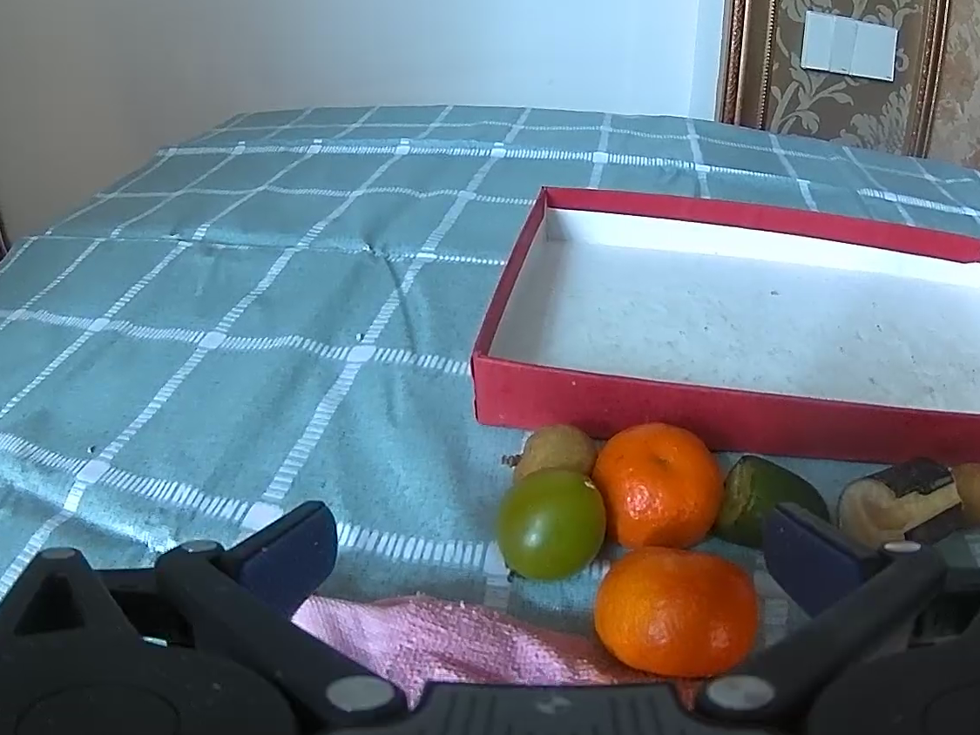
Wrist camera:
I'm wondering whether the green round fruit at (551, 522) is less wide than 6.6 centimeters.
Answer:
yes
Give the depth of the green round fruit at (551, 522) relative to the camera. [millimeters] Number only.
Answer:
183
